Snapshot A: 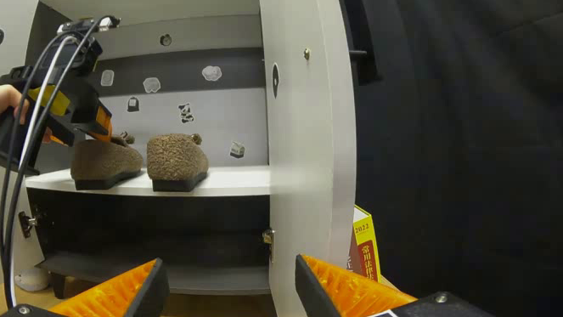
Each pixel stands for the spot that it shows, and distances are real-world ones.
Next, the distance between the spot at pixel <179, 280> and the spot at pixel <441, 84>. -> Around 103.7cm.
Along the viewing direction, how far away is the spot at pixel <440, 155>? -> I'd say 88.5cm.
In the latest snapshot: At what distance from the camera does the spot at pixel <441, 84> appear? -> I'd estimate 84.3cm.
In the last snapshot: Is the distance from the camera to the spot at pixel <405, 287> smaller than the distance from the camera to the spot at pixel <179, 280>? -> no
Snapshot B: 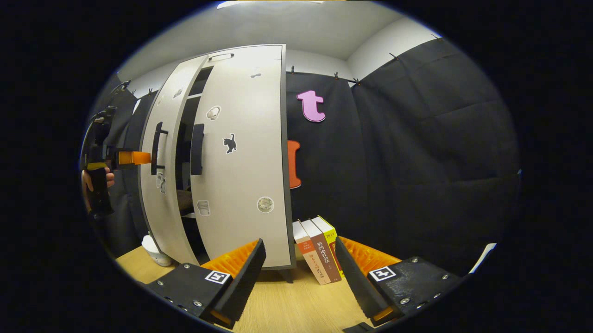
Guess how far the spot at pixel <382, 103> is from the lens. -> Looks like 79.0cm.
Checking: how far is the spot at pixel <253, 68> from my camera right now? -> I'd estimate 37.5cm.
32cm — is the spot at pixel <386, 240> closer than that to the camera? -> no
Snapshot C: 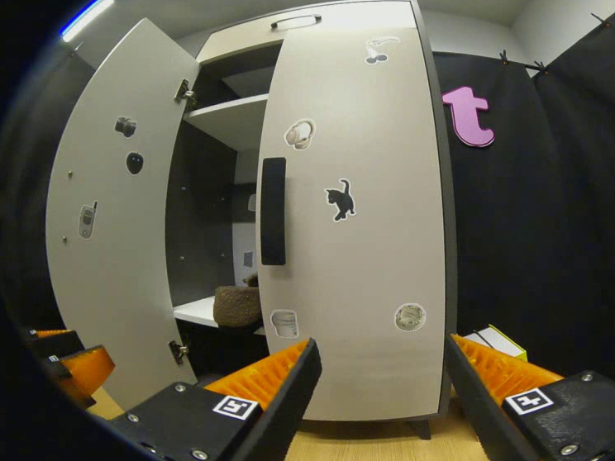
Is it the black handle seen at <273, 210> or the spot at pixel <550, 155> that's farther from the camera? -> The spot at pixel <550, 155>, by depth.
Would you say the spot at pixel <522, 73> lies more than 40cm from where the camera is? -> yes
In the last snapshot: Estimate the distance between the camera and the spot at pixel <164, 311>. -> About 45.8cm from the camera.
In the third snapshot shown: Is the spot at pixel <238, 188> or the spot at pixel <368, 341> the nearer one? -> Pretty sure it's the spot at pixel <368, 341>.
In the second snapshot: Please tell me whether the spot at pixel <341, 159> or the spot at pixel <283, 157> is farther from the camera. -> The spot at pixel <341, 159>, I'd say.
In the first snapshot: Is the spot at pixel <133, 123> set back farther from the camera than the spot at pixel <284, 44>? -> yes
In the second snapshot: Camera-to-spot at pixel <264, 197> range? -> The spot at pixel <264, 197> sits about 36.3cm away.
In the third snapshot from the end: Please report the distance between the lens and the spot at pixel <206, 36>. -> Somewhere near 64.6cm.
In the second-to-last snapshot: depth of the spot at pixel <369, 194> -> 96.0cm, roughly.
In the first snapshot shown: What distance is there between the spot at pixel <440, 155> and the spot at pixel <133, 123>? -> Roughly 102.7cm in a straight line.
